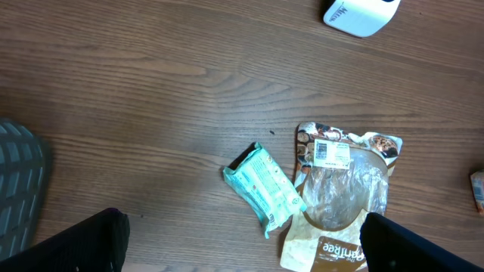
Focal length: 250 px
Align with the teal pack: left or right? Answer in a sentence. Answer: Aligning the TCP with the teal pack requires a shift to the right.
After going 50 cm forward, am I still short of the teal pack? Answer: no
